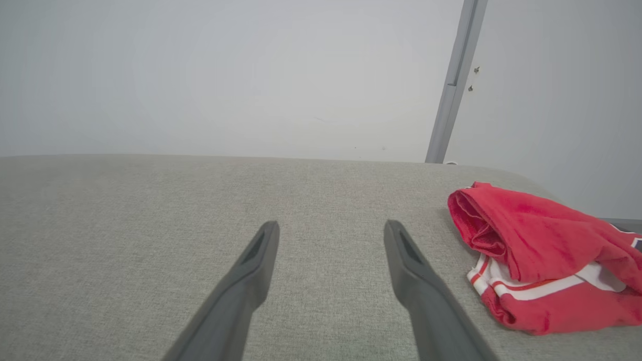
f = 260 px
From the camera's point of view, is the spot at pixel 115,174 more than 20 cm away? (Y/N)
Y
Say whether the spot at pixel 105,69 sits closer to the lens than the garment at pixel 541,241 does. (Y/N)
N
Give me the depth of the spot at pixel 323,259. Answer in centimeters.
It's 23.8 cm away.
